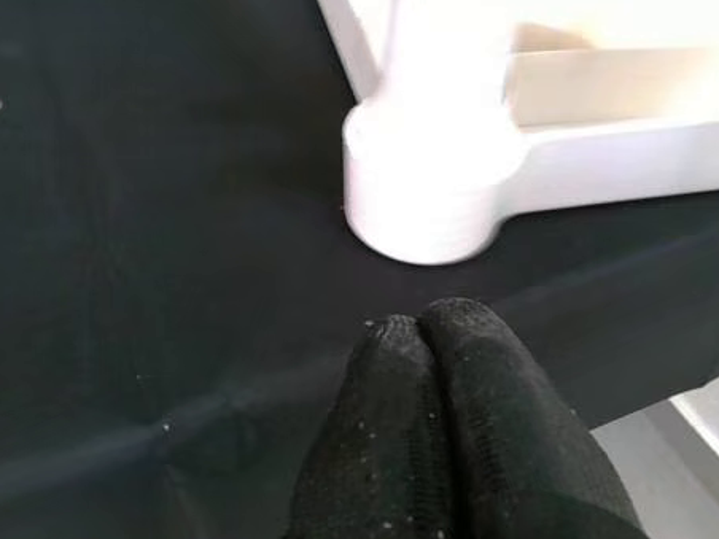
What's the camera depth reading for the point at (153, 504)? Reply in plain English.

It's about 21.0 cm away.

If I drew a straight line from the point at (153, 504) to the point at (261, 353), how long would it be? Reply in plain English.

~5.9 cm

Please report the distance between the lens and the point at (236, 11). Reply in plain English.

I'd say 33.9 cm.

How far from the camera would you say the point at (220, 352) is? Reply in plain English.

Roughly 20.8 cm.

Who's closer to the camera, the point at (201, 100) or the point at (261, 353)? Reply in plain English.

That's the point at (261, 353).

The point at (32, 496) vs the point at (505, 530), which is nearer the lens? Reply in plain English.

I'd say the point at (505, 530).

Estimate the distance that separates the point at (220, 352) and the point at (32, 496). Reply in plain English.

Close to 6.5 cm.

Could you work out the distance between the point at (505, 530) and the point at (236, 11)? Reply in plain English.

My estimate is 33.2 cm.

